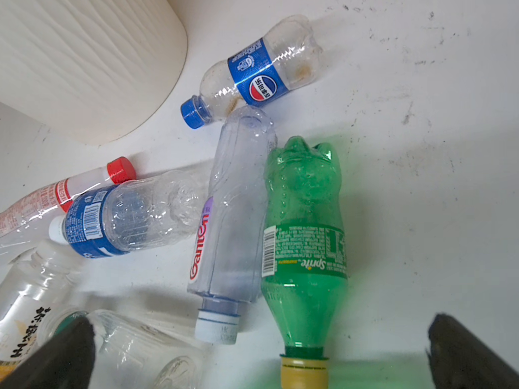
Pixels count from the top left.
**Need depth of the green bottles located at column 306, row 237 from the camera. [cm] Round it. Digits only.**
23

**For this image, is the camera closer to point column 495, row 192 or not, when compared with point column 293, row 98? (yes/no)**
Yes

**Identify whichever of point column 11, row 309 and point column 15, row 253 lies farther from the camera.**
point column 15, row 253

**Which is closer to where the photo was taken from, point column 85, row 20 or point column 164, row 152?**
point column 85, row 20

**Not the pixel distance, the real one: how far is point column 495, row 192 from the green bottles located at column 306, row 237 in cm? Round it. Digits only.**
14

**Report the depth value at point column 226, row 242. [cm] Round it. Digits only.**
27

